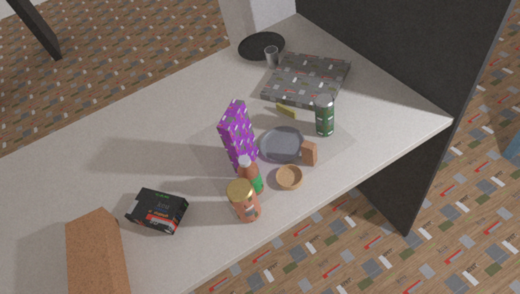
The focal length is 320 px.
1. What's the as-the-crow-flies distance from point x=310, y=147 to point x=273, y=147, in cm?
15 centimeters
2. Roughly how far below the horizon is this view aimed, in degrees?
51 degrees
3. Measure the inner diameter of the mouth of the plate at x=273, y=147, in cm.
13 centimeters
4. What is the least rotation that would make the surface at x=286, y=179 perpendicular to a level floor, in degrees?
90 degrees
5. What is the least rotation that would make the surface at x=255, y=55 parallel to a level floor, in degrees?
0 degrees
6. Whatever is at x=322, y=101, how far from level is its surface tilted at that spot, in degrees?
1 degree
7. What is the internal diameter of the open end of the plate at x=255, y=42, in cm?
19 centimeters
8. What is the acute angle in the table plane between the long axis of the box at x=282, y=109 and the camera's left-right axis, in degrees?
41 degrees
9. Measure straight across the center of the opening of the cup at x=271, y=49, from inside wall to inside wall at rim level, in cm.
4 centimeters
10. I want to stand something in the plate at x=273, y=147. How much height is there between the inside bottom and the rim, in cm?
1 centimeter
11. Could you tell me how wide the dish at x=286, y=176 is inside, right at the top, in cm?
7 centimeters
